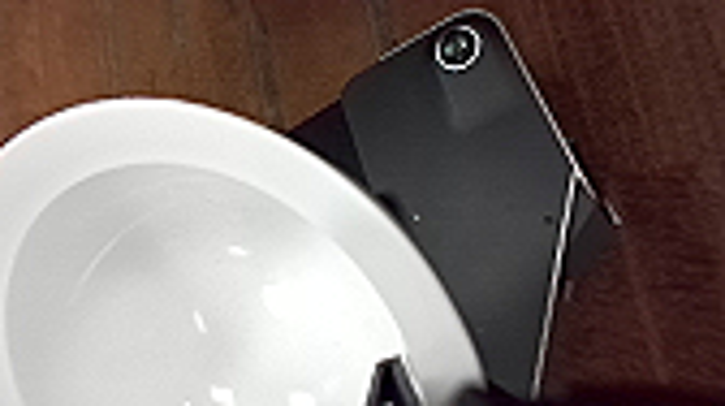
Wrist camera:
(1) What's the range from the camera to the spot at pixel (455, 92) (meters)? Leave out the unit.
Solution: 0.46
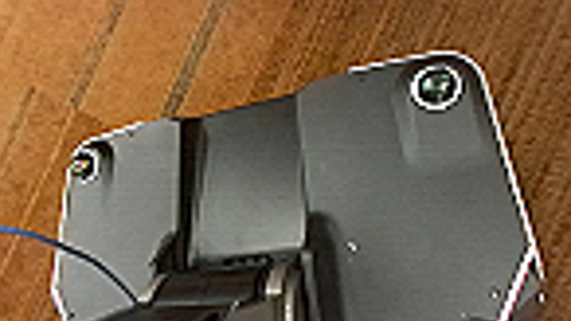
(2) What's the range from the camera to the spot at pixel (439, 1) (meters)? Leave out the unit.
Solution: 0.71
